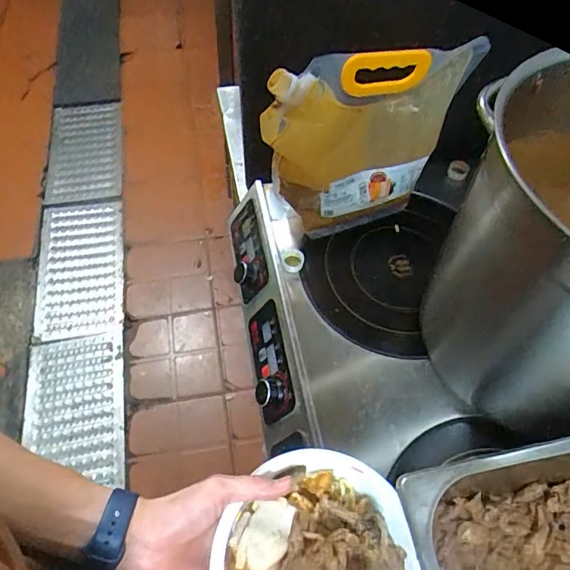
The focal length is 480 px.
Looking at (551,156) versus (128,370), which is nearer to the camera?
(551,156)

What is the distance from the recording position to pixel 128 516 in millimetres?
372

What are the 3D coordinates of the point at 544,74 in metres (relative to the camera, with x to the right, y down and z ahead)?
(0.236, -0.192, 0.439)

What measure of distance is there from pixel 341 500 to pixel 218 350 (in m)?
1.196

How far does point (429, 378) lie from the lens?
0.593m

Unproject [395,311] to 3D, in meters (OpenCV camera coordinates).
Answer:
(0.151, 0.036, 0.659)

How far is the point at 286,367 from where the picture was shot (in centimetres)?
60.8

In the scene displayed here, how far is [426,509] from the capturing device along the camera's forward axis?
0.384 metres

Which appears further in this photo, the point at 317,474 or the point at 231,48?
the point at 231,48

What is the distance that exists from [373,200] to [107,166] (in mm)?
1909

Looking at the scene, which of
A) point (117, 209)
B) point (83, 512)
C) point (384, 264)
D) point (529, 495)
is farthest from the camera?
point (117, 209)

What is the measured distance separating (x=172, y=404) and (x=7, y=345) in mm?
603

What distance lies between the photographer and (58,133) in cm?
232.2

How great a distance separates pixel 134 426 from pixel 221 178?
0.989m

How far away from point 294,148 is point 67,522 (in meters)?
0.435

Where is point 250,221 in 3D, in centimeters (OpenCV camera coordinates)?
(-5.2, -9.6, 73.3)

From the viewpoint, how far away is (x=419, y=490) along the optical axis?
394 millimetres

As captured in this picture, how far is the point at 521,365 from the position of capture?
506 millimetres

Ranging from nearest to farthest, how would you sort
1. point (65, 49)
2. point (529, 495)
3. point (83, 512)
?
point (83, 512) → point (529, 495) → point (65, 49)

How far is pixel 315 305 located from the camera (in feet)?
2.083

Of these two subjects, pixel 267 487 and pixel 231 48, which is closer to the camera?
pixel 267 487

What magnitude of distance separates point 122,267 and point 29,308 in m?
0.343

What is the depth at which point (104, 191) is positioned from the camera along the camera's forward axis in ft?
6.642
